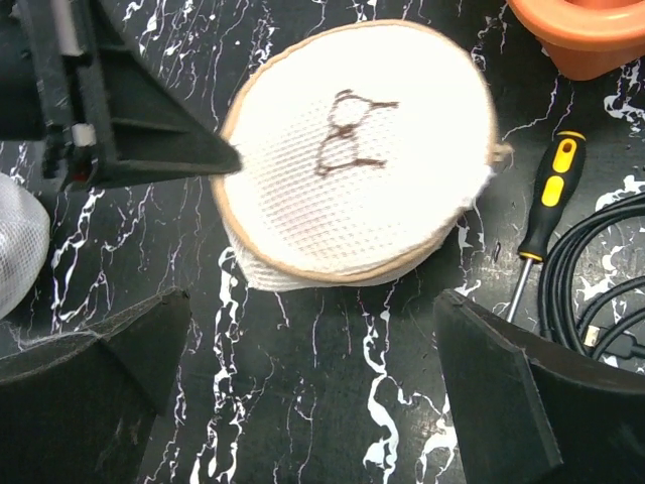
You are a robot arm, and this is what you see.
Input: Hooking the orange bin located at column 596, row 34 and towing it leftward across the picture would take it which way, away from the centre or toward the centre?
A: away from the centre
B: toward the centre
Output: B
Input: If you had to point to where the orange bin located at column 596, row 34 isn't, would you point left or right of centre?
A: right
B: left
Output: B
